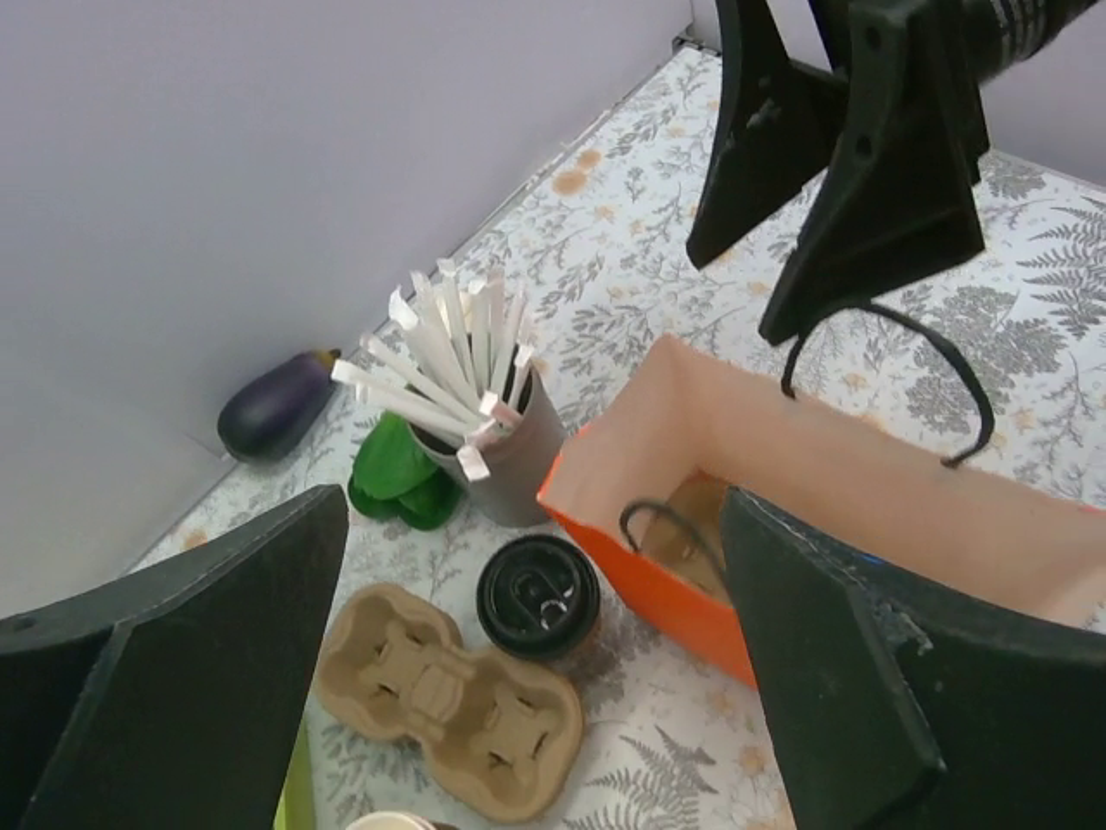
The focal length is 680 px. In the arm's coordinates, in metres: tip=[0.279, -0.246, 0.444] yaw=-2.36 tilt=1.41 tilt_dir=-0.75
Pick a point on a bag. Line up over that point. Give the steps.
Bag: pixel (693, 419)
Spot straight below the gripper: (666, 721)
Error right in the picture ~ 0.043 m
Error up in the picture ~ 0.171 m
Picture right, in the arm's axes = (cos(yaw), sin(yaw)) = (cos(-2.36), sin(-2.36)) = (-0.710, -0.704)
Picture up, in the arm's axes = (-sin(yaw), cos(yaw)) = (0.704, -0.710)
Move = error right * picture right + error up * picture up = 0.043 * (-0.710, -0.704) + 0.171 * (0.704, -0.710) = (0.090, -0.152) m
Goal = tip + move = (0.279, -0.246) + (0.090, -0.152) = (0.369, -0.398) m
Distance to move = sqrt(0.090**2 + (-0.152)**2) = 0.177 m
Lined up to begin with (within 0.02 m)? 0.177 >= 0.02, so no
